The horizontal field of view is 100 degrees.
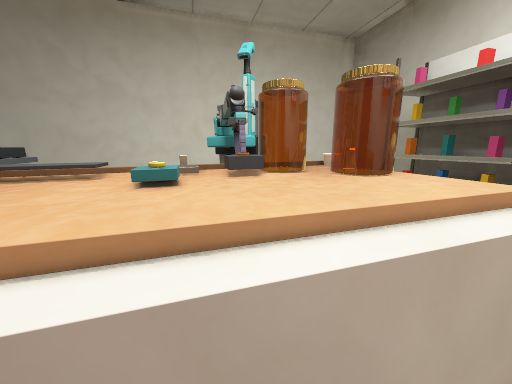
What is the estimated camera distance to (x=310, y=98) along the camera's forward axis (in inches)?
171.19

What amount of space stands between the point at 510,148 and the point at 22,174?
362.6 cm

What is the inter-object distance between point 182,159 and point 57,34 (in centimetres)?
380.9

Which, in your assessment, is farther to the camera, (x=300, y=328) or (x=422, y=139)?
(x=422, y=139)

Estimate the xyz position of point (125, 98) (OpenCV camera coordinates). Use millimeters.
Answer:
(-2104, -1508, 3442)

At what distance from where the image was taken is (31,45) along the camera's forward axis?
300.2cm

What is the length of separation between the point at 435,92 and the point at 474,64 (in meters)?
0.373

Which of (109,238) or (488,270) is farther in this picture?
(488,270)

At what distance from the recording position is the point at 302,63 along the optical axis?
4159 millimetres

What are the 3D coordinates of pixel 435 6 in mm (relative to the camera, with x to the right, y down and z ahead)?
(2485, -2568, 2956)

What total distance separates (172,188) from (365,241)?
1.836ft

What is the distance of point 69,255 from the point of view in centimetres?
31.4

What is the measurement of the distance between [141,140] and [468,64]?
14.524 ft

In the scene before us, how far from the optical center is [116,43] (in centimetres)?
327.1

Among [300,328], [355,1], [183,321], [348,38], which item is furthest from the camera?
[348,38]

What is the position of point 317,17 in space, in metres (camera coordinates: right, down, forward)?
(1.048, -2.972, 3.637)

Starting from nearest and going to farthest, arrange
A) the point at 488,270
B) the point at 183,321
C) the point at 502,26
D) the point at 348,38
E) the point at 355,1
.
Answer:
the point at 183,321 → the point at 488,270 → the point at 502,26 → the point at 355,1 → the point at 348,38

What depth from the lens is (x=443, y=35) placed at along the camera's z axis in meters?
2.889

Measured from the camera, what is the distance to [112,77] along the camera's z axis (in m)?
3.340

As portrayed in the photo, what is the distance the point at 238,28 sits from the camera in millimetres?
3715

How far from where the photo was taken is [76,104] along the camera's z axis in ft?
10.751

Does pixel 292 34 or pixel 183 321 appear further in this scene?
pixel 292 34

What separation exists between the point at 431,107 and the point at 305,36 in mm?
2704
